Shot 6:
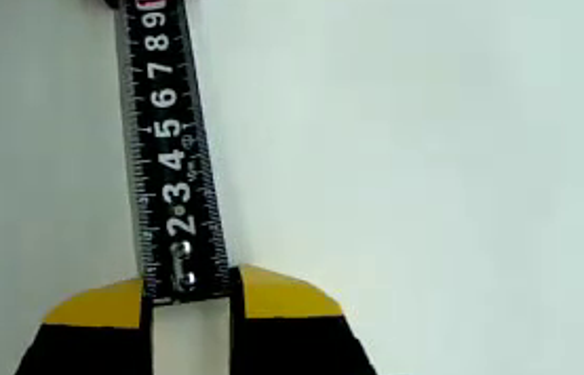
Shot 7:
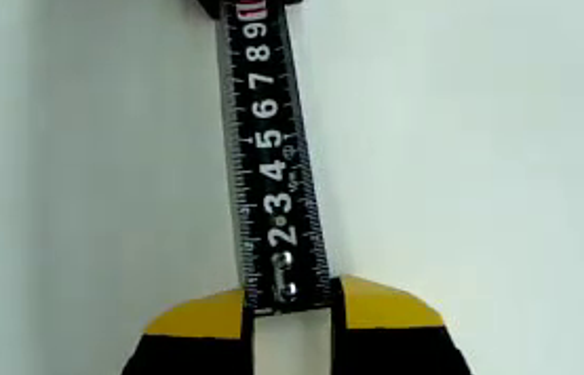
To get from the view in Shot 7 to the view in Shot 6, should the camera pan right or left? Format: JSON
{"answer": "right"}
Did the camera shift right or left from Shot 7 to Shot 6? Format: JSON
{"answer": "right"}
